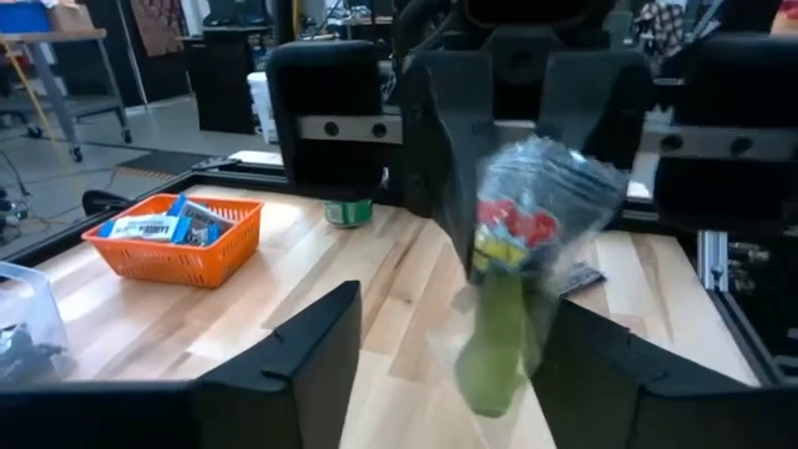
left/right + up/down from the tool axis to the silvery wrapper at <550, 192> Answer: Right 0.7 inches and up 1.4 inches.
How close are the fingertips to the orange basket at <151, 261>, distance-wise? Answer: 15.9 inches.
